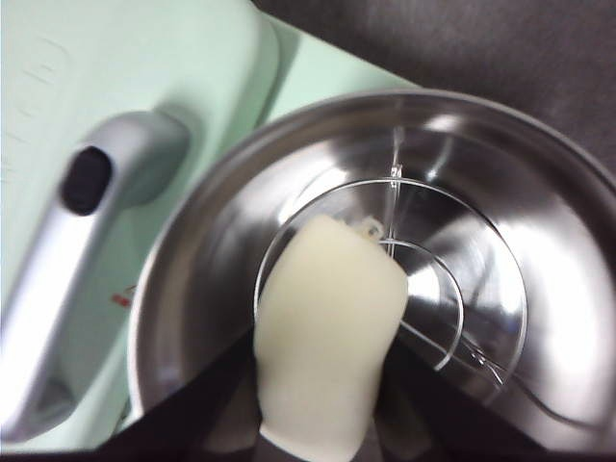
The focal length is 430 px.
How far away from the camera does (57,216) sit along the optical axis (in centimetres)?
15.0

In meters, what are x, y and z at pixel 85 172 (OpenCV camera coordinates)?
(-0.078, -0.019, 0.147)

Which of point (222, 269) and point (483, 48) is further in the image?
point (483, 48)

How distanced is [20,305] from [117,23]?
0.113 metres

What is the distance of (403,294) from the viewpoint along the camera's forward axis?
0.332 feet

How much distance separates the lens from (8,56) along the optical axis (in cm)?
18.5

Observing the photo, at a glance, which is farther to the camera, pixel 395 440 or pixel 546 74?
pixel 546 74

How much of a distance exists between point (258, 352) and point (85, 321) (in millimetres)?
115

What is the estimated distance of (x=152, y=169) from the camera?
5.99 inches

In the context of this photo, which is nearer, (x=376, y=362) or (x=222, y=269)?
(x=376, y=362)

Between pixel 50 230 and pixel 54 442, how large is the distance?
116 millimetres

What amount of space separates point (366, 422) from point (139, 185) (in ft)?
0.352

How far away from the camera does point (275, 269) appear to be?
10.2cm

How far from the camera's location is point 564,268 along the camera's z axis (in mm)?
146

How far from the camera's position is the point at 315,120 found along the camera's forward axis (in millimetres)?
132

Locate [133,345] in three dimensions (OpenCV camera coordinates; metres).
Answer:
(-0.055, 0.035, 0.132)

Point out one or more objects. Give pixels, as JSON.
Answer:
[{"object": "wire rack", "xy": [461, 307]}]

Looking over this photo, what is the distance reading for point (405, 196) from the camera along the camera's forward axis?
6.47 inches
